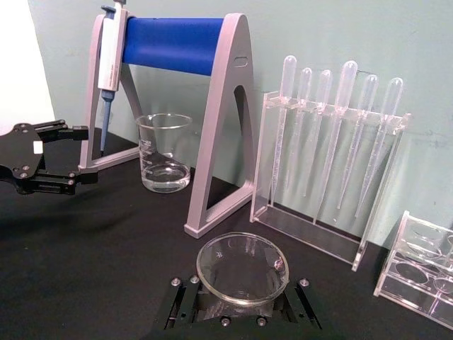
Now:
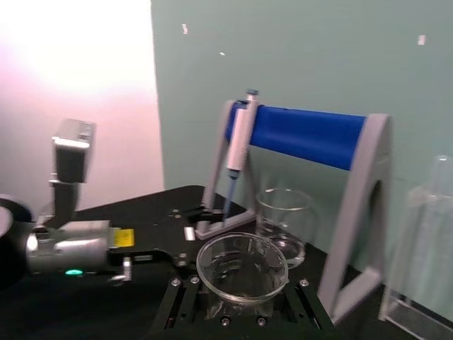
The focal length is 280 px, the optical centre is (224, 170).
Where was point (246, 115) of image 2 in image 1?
[114, 26]
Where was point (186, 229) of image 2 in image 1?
[35, 143]
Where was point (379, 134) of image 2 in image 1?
[234, 34]
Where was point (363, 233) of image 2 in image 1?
[241, 150]
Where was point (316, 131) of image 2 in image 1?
[183, 38]
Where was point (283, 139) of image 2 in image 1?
[154, 52]
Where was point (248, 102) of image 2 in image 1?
[114, 10]
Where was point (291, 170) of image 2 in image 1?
[178, 96]
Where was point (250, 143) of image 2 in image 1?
[123, 60]
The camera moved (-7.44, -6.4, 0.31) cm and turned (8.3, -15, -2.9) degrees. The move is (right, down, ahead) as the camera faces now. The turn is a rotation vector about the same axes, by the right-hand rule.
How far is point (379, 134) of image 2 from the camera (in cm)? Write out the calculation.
In image 1: (234, 34)
Lens distortion: small
Corrected for the turn = (234, 34) rotated by (-8.3, 15, 2.9) degrees = (313, 79)
Disparity in x = 313 - 379 = -66 px
Pixels from centre = 313 - 224 = 89 px
Depth = (focal length * move right - pixels from centre * move ahead) / disparity = (280 * (-7.44) - 89 * 0.31) / (-66) = (-2083.2 - 27.59) / (-66) = -2110.79 / (-66) = 32.0 cm
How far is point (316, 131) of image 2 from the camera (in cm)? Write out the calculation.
In image 1: (183, 38)
Lens distortion: small
Corrected for the turn = (183, 38) rotated by (-8.3, 15, 2.9) degrees = (262, 85)
Disparity in x = 262 - 316 = -54 px
Pixels from centre = 262 - 224 = 38 px
Depth = (focal length * move right - pixels from centre * move ahead) / disparity = (280 * (-7.44) - 38 * 0.31) / (-54) = (-2083.2 - 11.78) / (-54) = -2094.98 / (-54) = 38.8 cm
